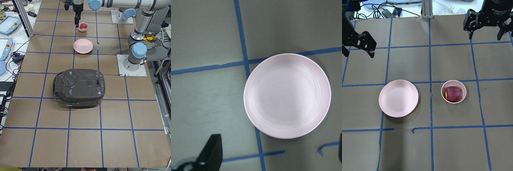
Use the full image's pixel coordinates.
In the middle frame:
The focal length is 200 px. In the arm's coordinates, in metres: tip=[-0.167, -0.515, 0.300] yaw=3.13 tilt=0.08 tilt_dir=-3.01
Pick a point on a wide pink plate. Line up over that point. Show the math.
Wide pink plate: pixel (287, 96)
Where the gripper would land: (264, 82)
Error right in the picture ≈ 0.054 m
Error up in the picture ≈ -0.032 m
Picture right, in the arm's axes = (cos(yaw), sin(yaw)) = (cos(3.13), sin(3.13)) = (-1.000, 0.012)
Picture up, in the arm's axes = (-sin(yaw), cos(yaw)) = (-0.012, -1.000)
Move = error right × picture right + error up × picture up = 0.054 × (-1.000, 0.012) + (-0.032) × (-0.012, -1.000) = (-0.054, 0.033) m
Goal = tip + move = (-0.167, -0.515) + (-0.054, 0.033) = (-0.221, -0.482) m
Distance to move = √((-0.054)² + 0.033²) = 0.063 m
Lined up before moving (within 0.02 m)? 0.063 ≥ 0.02, so no
